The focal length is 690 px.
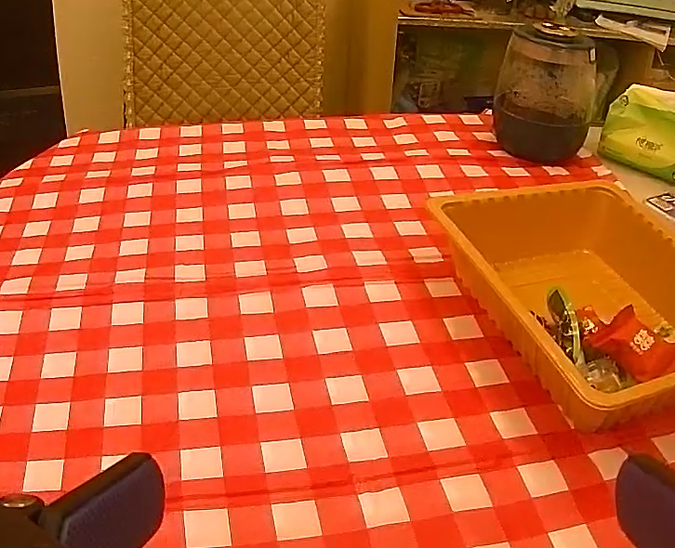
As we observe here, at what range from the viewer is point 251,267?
632 mm

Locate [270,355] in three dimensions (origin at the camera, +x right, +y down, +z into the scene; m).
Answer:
(-0.052, 0.062, 0.534)

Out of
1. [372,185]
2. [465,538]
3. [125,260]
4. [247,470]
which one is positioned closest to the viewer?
[465,538]

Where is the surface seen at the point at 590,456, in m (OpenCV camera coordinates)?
(0.175, 0.127, 0.450)

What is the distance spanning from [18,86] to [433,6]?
2485mm

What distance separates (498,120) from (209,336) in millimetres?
489

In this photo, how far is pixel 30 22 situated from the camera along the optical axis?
2.866m

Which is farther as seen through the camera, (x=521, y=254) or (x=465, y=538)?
(x=521, y=254)

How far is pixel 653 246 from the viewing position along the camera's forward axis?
60.1cm

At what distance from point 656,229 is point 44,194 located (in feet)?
2.117

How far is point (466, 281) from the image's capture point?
0.604m

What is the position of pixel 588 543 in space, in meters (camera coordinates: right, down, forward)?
(0.155, 0.170, 0.392)

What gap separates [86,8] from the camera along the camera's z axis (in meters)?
1.505

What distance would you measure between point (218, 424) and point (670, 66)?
1419 millimetres

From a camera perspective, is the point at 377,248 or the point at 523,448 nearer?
the point at 523,448

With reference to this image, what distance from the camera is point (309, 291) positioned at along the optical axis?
602 millimetres

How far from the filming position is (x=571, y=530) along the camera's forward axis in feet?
1.312

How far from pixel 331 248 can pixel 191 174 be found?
216mm

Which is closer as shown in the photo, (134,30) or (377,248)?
(377,248)

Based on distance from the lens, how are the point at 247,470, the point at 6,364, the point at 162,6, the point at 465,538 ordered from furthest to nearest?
1. the point at 162,6
2. the point at 6,364
3. the point at 247,470
4. the point at 465,538

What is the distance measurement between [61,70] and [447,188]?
1222 mm

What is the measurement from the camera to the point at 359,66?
1542 millimetres

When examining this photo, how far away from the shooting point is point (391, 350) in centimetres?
54.2
